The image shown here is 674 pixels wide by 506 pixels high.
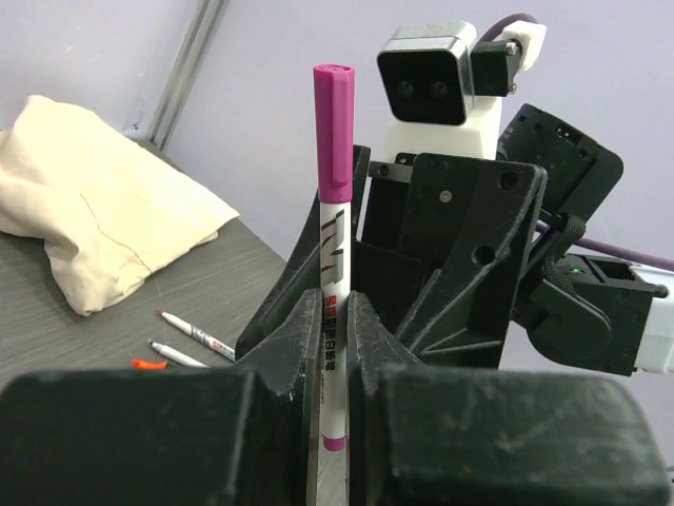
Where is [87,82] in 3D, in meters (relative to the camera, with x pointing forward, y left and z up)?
(0.620, 0.379, 0.261)

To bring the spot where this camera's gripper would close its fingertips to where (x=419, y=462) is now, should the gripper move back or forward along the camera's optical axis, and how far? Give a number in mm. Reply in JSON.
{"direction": "back", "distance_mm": 114}

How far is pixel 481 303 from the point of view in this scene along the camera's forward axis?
0.579 feet

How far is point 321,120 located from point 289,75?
608 millimetres

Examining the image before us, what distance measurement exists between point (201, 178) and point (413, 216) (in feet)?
2.163

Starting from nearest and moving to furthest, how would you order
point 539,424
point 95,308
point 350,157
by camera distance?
1. point 539,424
2. point 350,157
3. point 95,308

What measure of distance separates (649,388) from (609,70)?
1.363 ft

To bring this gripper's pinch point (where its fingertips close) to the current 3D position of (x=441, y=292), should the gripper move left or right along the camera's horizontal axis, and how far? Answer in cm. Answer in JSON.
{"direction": "right", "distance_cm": 4.2}

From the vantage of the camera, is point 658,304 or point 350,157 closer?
point 350,157

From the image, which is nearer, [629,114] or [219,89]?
[629,114]

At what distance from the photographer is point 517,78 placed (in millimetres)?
545

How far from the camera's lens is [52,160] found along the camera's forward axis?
0.441 m

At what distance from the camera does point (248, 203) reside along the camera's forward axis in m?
0.751

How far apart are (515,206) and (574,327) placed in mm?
112

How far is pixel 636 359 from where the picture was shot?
237 millimetres

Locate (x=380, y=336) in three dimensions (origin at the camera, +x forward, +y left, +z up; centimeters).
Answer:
(10.0, -1.1, -2.0)

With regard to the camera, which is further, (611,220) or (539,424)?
(611,220)

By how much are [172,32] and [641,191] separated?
0.738 metres

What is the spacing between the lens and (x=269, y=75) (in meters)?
0.683

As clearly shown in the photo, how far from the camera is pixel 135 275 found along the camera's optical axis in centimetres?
43.5

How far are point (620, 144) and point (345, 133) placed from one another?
540mm

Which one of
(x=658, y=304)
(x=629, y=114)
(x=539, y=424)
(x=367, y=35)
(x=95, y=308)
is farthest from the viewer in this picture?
(x=367, y=35)

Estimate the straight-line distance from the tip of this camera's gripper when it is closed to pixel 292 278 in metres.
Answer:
0.037

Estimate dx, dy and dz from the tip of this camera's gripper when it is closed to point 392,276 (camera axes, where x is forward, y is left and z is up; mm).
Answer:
(60, -30, 6)

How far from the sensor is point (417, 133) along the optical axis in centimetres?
21.2

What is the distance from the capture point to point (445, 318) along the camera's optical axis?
6.13 inches

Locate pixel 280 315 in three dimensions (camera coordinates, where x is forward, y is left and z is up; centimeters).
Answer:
(17.3, 2.4, -2.5)
